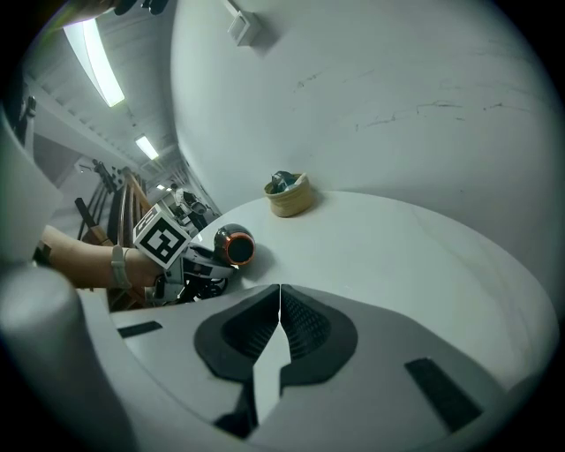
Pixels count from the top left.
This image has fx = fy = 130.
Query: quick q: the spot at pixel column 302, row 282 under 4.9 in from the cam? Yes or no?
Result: no
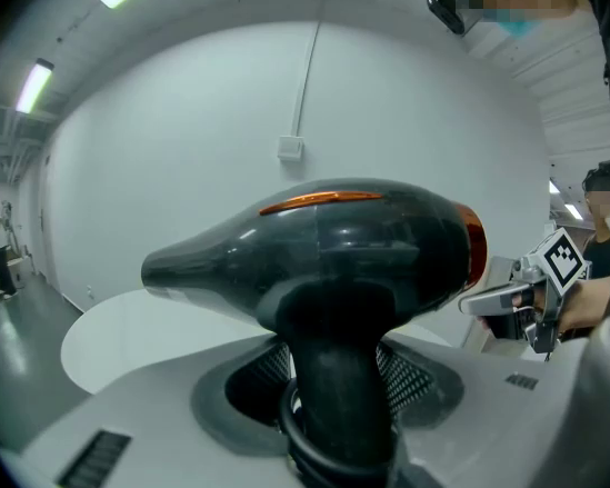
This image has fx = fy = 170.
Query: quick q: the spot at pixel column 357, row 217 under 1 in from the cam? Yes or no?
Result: no
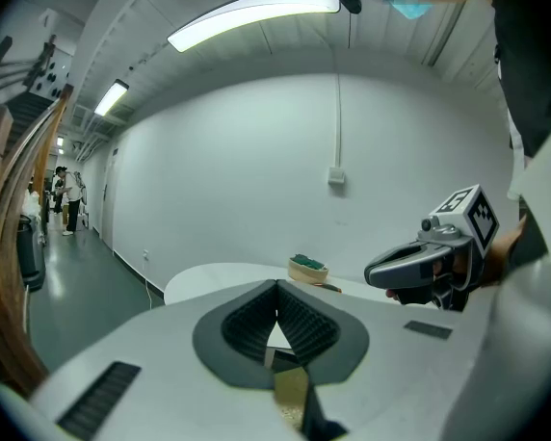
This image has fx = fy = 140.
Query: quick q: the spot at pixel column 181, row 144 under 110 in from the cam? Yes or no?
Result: yes
